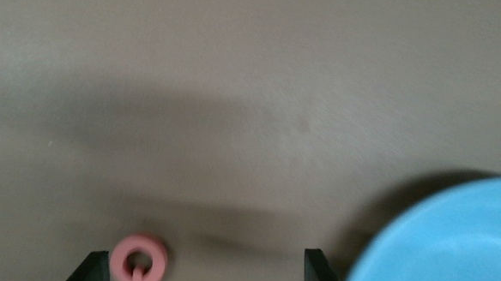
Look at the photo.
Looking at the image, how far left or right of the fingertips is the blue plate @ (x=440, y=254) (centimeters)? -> Right by 14 cm
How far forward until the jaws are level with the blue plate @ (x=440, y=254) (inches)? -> 1 in
